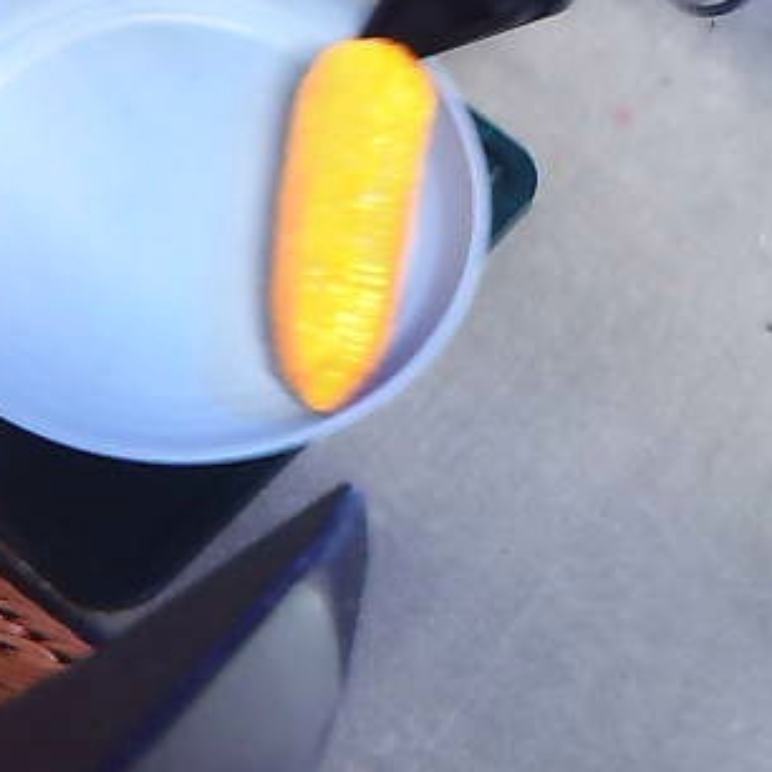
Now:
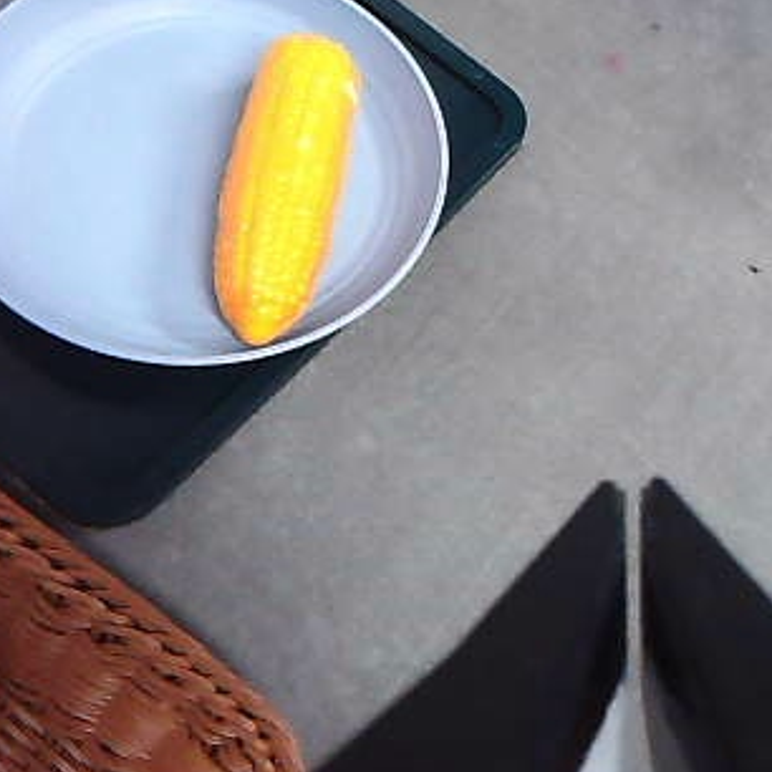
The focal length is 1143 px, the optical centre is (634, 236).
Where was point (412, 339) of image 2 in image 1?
[424, 407]
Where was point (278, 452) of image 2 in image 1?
hidden
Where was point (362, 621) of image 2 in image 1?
[375, 705]
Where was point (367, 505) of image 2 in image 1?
[379, 582]
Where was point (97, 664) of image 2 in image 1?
hidden
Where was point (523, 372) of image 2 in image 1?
[537, 438]
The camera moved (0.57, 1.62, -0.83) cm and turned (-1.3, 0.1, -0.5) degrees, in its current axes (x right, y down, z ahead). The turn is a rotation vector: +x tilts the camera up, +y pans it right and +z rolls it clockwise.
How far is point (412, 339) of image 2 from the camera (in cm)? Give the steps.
In image 1: (424, 407)
Lens distortion: small
With the camera's turn undone = (424, 407) rotated by (1.3, -0.1, 0.5) degrees = (421, 379)
Disparity in y = 379 - 339 = 40 px
Pixels from centre = 379 - 236 = 143 px
Depth = (focal length * move down - pixels from centre * move ahead) / disparity = (1143 * 1.62 - 143 * (-0.83)) / 40 = (1851.66 - (-118.69)) / 40 = 1970.35 / 40 = 49.3 cm
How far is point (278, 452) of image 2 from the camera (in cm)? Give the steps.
In image 1: hidden, so can't triangulate
Depth by eye: about 45.8 cm
